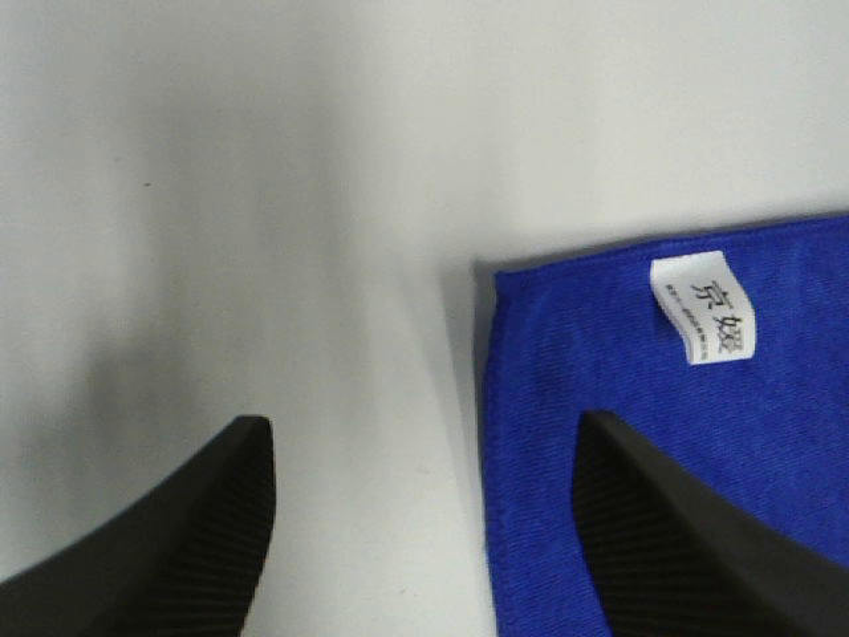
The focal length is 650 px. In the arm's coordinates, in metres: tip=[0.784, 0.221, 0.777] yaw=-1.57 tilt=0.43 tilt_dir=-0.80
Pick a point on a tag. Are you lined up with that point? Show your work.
Tag: at (702, 305)
Going straight down, the gripper lands at: (354, 398)
Gap right in the image ~ 0.098 m
Gap up in the image ~ 0.024 m
Image right, in the arm's axes = (cos(yaw), sin(yaw)) = (cos(-1.57), sin(-1.57)) = (0.001, -1.000)
Image up, in the arm's axes = (-sin(yaw), cos(yaw)) = (1.000, 0.001)
Move = gap right * image right + gap up * image up = 0.098 * (0.001, -1.000) + 0.024 * (1.000, 0.001) = (0.024, -0.098) m
New position = tip + move = (0.784, 0.221) + (0.024, -0.098) = (0.808, 0.123) m
Length of the move = sqrt(0.024**2 + (-0.098)**2) = 0.101 m
Lined up (within 0.02 m)? 0.101 >= 0.02, so no
